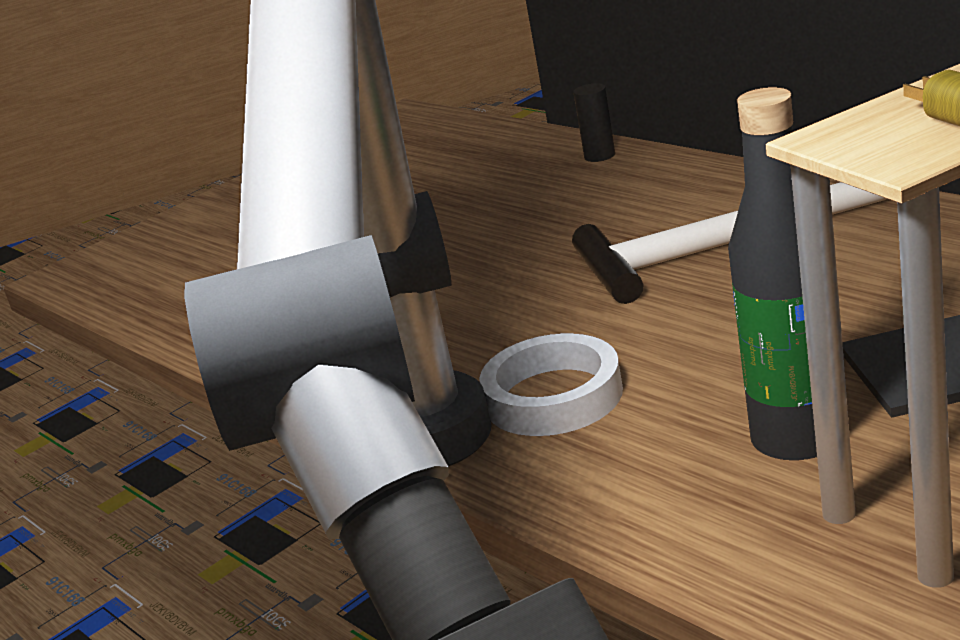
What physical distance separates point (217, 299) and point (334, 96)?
12.9 centimetres

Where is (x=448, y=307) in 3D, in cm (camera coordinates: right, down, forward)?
(-2.6, -1.0, 114.5)

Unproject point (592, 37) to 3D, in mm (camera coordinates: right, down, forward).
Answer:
(141, -355, 1724)

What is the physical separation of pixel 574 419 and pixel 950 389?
0.25 m

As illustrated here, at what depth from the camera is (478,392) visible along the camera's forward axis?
0.94 meters

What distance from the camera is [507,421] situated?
37.48 inches

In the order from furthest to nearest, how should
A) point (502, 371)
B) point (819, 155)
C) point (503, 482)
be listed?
1. point (502, 371)
2. point (503, 482)
3. point (819, 155)

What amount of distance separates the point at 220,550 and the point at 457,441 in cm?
150.8

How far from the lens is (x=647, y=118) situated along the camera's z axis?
1717 mm

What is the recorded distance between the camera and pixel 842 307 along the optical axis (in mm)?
1021

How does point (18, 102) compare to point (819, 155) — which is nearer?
point (819, 155)

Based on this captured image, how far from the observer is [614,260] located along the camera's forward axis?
1.10m

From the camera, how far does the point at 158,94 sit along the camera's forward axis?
384.6 cm

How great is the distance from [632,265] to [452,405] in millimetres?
262

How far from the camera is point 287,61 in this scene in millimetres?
585

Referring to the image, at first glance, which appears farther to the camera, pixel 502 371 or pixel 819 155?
pixel 502 371

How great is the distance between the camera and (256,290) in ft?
1.60

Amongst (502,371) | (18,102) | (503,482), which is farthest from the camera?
(18,102)

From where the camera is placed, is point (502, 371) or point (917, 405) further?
point (502, 371)

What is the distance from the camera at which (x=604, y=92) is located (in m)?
1.34

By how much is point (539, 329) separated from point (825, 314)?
0.37 metres

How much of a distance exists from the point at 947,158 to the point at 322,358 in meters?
0.33

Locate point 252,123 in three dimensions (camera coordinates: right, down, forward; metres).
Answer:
(-0.095, -0.082, 0.572)
